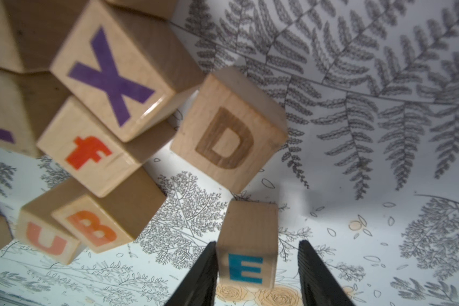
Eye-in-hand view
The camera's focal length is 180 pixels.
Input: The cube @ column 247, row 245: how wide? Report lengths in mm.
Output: Just about 28 millimeters.
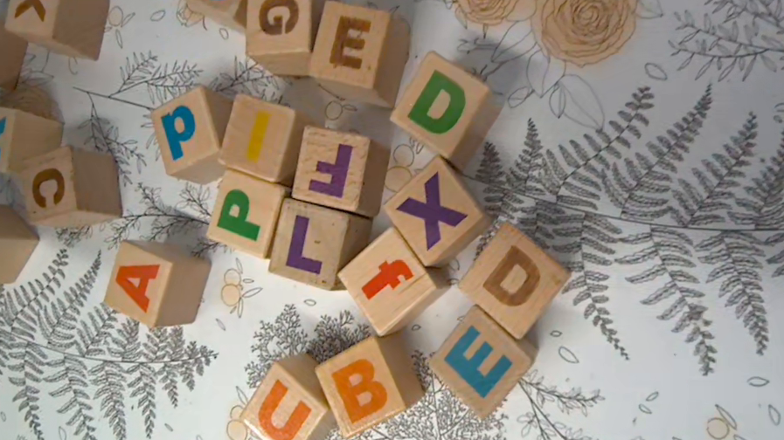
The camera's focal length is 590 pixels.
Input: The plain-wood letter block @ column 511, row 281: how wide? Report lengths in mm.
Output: Just about 29 millimeters.
